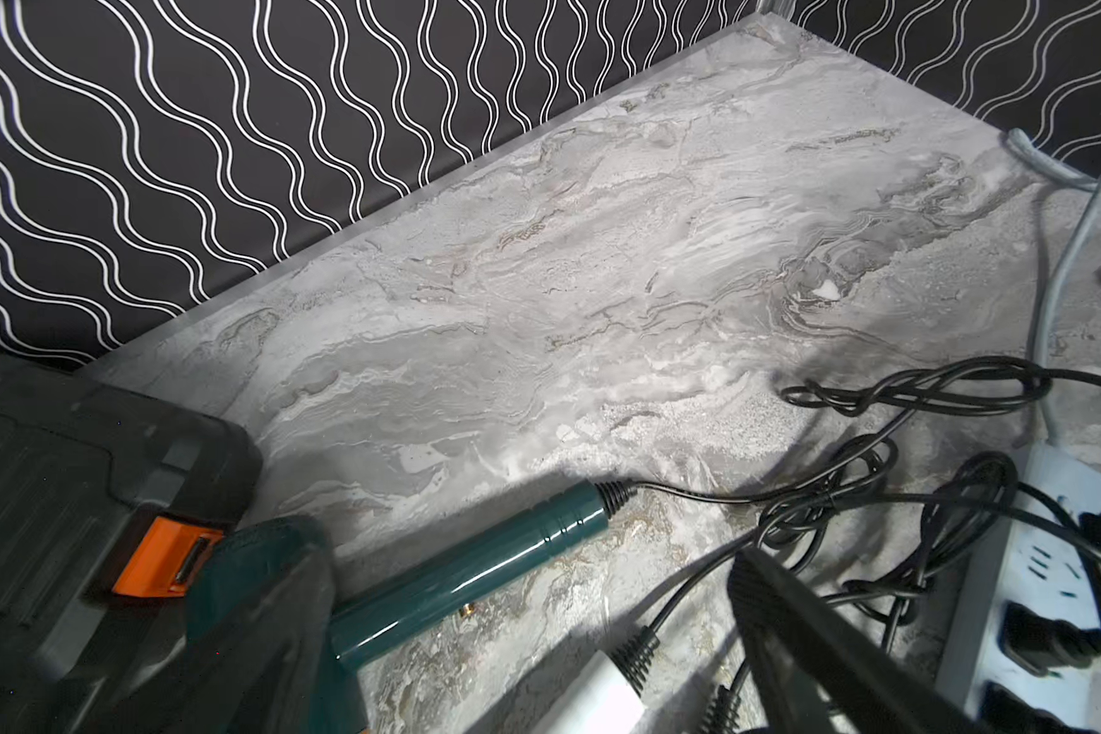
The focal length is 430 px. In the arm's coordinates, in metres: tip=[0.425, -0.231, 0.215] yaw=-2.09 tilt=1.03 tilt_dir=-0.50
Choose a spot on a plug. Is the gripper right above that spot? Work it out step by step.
Plug: pixel (1041, 643)
Spot straight below the gripper: (549, 602)
Offset right in the picture: about 0.242 m
Offset up in the picture: about -0.019 m
Picture right, in the arm's axes = (cos(yaw), sin(yaw)) = (cos(-2.09), sin(-2.09)) = (-0.496, -0.868)
Picture up, in the arm's axes = (-sin(yaw), cos(yaw)) = (0.868, -0.496)
Move = offset right * picture right + offset up * picture up = 0.242 * (-0.496, -0.868) + (-0.019) * (0.868, -0.496) = (-0.137, -0.201) m
New position = tip + move = (0.425, -0.231) + (-0.137, -0.201) = (0.288, -0.432) m
Distance to move = sqrt((-0.137)^2 + (-0.201)^2) = 0.243 m
Lined up (within 0.02 m)? 0.243 >= 0.02, so no
